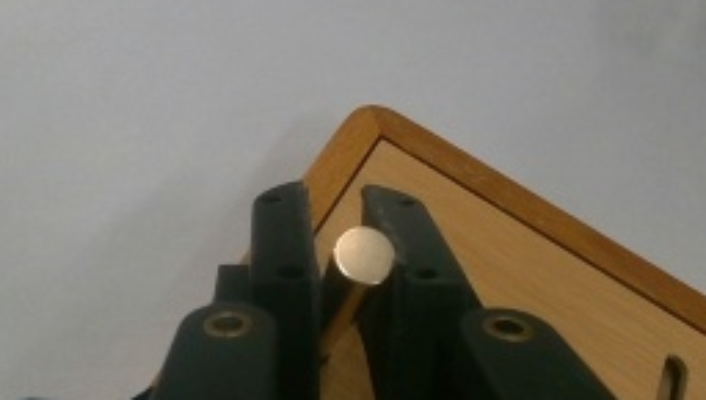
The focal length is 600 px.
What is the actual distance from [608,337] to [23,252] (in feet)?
0.372

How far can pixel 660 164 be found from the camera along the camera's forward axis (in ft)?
0.646

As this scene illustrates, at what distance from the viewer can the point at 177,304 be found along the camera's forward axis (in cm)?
12.3

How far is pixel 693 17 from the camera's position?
248 millimetres

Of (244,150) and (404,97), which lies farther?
(404,97)

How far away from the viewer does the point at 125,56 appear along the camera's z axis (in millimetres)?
152

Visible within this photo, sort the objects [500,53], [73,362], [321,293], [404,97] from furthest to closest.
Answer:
1. [500,53]
2. [404,97]
3. [73,362]
4. [321,293]

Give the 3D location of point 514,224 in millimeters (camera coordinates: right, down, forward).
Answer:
(30, 5, 118)

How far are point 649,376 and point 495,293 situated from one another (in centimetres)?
3.0

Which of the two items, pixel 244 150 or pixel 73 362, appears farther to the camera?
pixel 244 150

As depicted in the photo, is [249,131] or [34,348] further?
[249,131]

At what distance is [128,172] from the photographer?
135 mm

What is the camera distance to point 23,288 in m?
0.114

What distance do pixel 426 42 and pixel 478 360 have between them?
141mm

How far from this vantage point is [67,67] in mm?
145

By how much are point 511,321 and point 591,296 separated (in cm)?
4.1

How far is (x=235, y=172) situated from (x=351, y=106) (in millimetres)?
41

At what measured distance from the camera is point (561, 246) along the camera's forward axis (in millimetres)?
116

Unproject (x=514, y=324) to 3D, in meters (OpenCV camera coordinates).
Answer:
(0.020, 0.015, 0.075)

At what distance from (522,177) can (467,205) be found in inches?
2.42

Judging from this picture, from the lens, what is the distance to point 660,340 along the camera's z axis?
4.28 inches

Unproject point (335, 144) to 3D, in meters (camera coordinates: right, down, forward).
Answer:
(-0.004, -0.011, 0.123)

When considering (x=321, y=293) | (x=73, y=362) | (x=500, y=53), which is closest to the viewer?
(x=321, y=293)
